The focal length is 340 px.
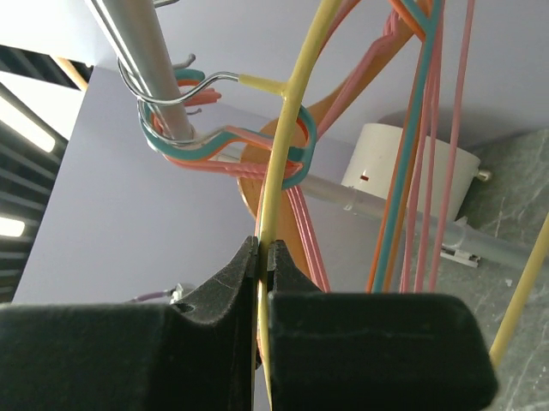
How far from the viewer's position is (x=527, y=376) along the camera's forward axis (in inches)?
18.99

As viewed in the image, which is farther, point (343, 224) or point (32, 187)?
point (32, 187)

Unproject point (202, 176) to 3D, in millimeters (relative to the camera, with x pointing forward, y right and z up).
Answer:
(835, -195, 65)

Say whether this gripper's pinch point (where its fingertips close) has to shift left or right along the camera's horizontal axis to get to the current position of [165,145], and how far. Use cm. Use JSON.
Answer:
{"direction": "left", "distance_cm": 6.8}

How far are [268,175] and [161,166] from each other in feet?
2.431

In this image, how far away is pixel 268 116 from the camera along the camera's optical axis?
882mm

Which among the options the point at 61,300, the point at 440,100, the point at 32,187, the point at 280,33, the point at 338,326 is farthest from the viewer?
the point at 32,187

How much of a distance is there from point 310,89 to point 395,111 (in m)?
0.180

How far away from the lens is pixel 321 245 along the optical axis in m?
0.870

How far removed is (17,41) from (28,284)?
22.28 inches

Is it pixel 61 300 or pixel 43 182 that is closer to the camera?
pixel 61 300

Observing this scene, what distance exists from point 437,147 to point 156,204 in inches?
24.54

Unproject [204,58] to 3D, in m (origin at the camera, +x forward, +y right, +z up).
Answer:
(0.691, -0.157, 0.298)

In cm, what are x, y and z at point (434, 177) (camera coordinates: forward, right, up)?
(61.2, 28.0, 4.6)

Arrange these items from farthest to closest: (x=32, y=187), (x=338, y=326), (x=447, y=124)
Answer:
(x=32, y=187) → (x=447, y=124) → (x=338, y=326)

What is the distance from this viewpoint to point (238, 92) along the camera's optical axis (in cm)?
79.4

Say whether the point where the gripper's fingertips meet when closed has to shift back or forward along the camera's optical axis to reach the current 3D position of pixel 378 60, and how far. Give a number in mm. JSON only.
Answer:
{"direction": "forward", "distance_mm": 146}

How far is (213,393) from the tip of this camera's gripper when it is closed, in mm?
98

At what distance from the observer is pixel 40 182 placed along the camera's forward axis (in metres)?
3.079

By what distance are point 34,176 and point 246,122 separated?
9.685 ft

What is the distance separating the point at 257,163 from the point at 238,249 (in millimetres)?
604

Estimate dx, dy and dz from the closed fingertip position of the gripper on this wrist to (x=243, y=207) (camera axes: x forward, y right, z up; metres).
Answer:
(0.695, -0.091, 0.005)

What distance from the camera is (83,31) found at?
667 millimetres

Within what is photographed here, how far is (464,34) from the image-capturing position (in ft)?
1.380

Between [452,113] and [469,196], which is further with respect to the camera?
[469,196]

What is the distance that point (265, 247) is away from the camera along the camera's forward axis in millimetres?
129

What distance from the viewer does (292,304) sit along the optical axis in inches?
1.31
